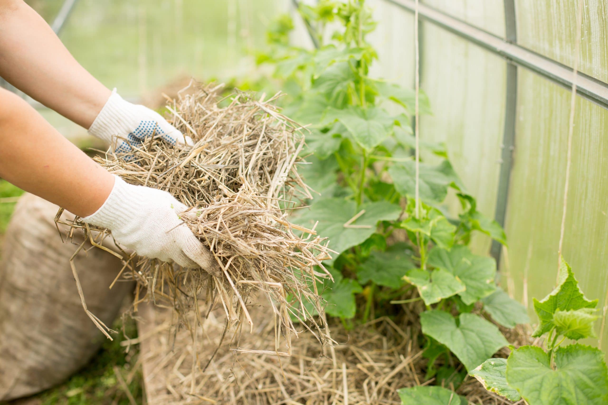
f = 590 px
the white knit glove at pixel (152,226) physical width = 9 cm
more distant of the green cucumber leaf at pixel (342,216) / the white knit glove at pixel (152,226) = the green cucumber leaf
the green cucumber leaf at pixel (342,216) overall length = 19 cm
